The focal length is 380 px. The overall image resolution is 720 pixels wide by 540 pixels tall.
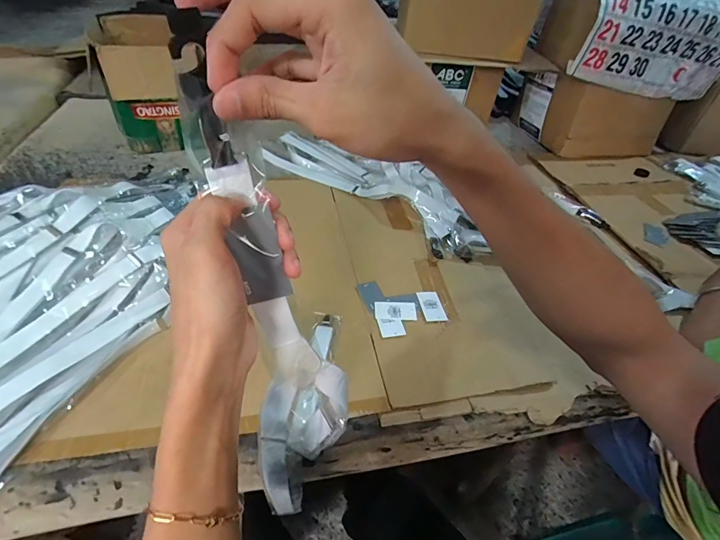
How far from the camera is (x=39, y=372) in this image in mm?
488

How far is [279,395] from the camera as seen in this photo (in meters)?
0.34

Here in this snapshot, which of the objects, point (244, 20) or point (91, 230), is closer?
point (244, 20)

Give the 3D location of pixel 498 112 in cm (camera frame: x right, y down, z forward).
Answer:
(51.5, -58.8, 141.7)

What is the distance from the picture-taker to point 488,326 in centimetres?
69.0

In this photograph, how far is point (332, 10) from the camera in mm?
161

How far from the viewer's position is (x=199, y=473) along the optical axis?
0.694ft

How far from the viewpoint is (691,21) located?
98.0cm

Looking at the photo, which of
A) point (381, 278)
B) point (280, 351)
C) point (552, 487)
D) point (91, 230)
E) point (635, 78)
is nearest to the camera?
point (280, 351)

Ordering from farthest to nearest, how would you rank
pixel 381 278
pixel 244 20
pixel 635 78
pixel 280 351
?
pixel 635 78 > pixel 381 278 > pixel 280 351 > pixel 244 20

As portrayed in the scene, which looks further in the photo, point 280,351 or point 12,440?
point 12,440

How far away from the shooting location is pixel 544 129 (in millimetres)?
1228

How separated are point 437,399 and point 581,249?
0.39m

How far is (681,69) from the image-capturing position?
1.10 m

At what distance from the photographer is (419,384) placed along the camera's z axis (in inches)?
22.74

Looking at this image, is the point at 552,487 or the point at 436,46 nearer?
the point at 436,46

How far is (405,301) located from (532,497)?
0.99 metres

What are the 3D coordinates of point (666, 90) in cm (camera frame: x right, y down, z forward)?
(91.1, -53.3, 113.3)

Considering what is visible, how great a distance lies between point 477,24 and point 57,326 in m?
1.16

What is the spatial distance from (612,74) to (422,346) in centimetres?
100.3

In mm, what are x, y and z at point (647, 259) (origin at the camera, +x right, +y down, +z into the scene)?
(648, -23, 857)

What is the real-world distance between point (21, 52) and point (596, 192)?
2000 mm

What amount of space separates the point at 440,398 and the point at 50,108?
4.393 ft
